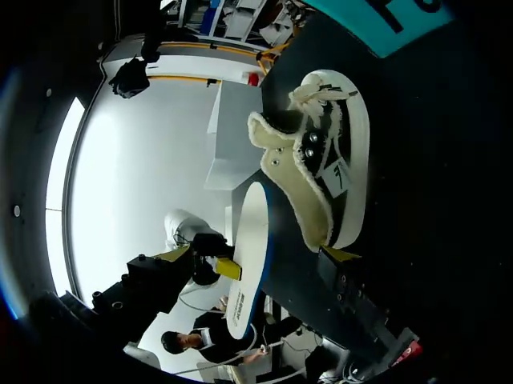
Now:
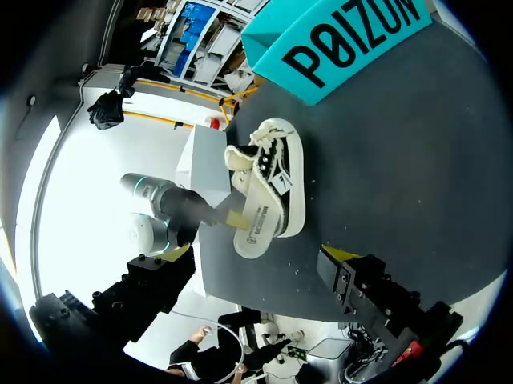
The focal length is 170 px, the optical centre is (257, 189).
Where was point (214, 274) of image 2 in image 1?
hidden
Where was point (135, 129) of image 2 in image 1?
[164, 91]
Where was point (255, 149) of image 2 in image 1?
[296, 119]
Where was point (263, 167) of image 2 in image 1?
[310, 153]
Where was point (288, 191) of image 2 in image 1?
[344, 192]
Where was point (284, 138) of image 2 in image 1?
[342, 102]
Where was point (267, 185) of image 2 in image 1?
[314, 182]
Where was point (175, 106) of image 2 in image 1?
[206, 64]
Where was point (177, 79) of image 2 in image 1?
[206, 37]
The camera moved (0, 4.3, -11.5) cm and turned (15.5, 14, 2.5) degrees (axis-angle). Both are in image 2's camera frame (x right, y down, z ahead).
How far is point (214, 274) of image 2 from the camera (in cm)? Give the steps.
Match in image 1: hidden, so can't triangulate
Depth: about 61.6 cm
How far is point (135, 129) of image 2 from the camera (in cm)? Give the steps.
Match in image 1: (164, 91)
Lens distortion: too large to triangulate
Depth: about 154.6 cm
